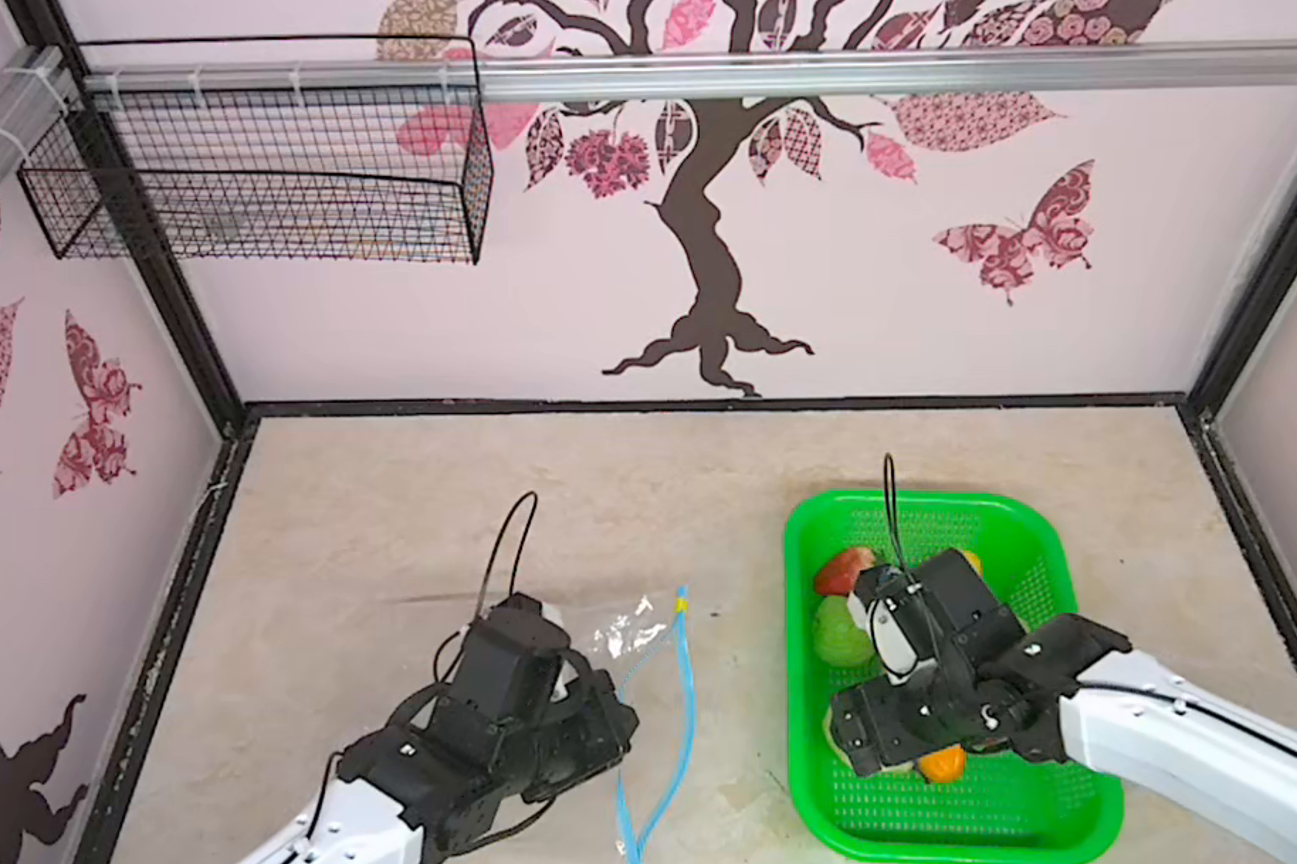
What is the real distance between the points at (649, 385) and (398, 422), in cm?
31.0
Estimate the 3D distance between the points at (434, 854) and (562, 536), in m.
0.57
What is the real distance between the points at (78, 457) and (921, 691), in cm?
80.8
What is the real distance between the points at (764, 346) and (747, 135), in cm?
27.2
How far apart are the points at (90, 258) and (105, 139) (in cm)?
15.5
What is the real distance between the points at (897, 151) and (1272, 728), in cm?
70.3
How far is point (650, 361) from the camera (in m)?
1.23
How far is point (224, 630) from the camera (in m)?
1.05
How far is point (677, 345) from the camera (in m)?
1.23
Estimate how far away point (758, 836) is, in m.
0.91
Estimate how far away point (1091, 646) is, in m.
0.62
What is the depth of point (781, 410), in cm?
123.5
